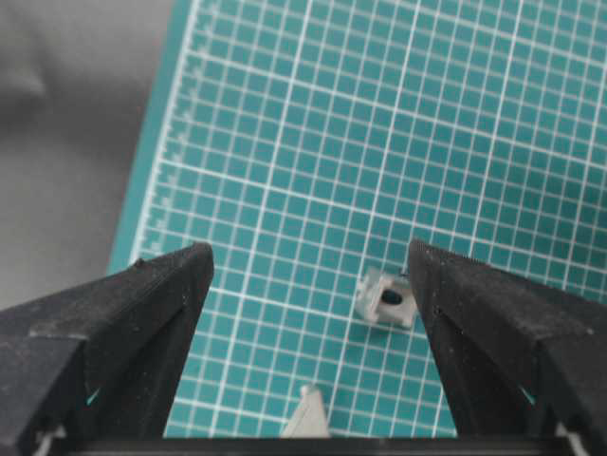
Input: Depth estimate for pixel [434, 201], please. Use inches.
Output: It's about 10.7 in away.
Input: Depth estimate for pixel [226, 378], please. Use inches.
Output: It's about 10.2 in away.
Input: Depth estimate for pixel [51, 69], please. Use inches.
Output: It's about 9.8 in away.
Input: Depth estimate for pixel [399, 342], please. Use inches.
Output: It's about 10.6 in away.
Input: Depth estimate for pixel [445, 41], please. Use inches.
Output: It's about 10.8 in away.
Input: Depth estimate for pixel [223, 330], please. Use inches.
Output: It's about 10.2 in away.
